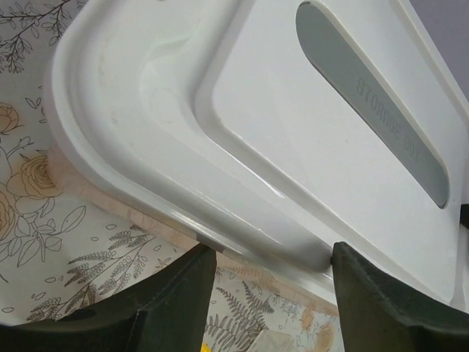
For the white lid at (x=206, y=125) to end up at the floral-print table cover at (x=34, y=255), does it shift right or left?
left
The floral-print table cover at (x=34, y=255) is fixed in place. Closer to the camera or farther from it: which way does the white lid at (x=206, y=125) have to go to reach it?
farther
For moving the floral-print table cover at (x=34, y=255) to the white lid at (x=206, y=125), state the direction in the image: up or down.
up
